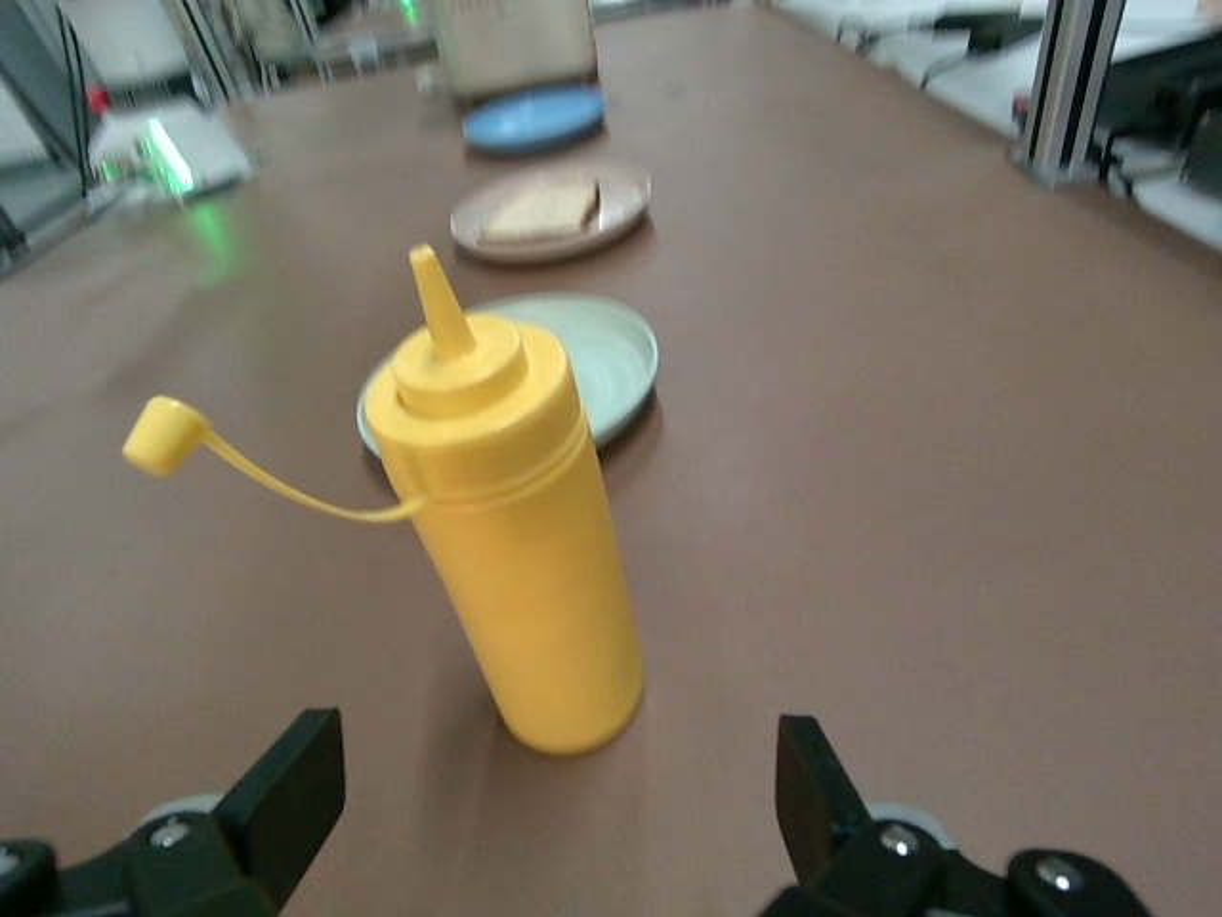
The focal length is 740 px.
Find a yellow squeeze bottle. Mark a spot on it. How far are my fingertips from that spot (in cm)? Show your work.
Where the fingertips would meet: at (567, 730), depth ≈ 16.4 cm
Yellow squeeze bottle: at (472, 409), depth ≈ 19.5 cm
Ahead = object depth - fingertip depth = 19.5 - 16.4 = 3.1 cm
Right of the fingertips ≈ -2.7 cm
Down from the fingertips ≈ -7.3 cm
Total distance = sqrt(ahead^2 + right^2 + down^2) = sqrt(3.1^2 + (-2.7)^2 + (-7.3)^2) = 8.4 cm
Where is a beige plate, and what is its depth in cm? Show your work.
Location: (621, 182)
Edges: (451, 230), (647, 197)
Size in the image = sqrt((647 - 451)^2 + (230 - 197)^2) = 199 px
True size ≈ 19.2 cm
Depth = focal length * true size / size in the image = 740 * 19.2 / 199 = 71.4 cm
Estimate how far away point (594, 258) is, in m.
0.659
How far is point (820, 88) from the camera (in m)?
0.963
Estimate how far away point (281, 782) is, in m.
0.123
